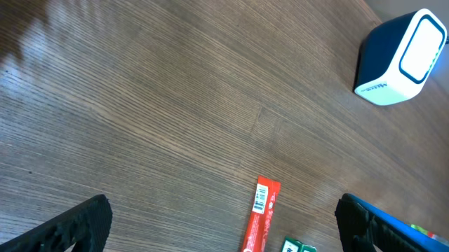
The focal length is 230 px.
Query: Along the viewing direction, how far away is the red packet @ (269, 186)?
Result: 284 millimetres
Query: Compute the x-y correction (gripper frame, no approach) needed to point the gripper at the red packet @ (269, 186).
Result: right: 55 millimetres; down: 120 millimetres
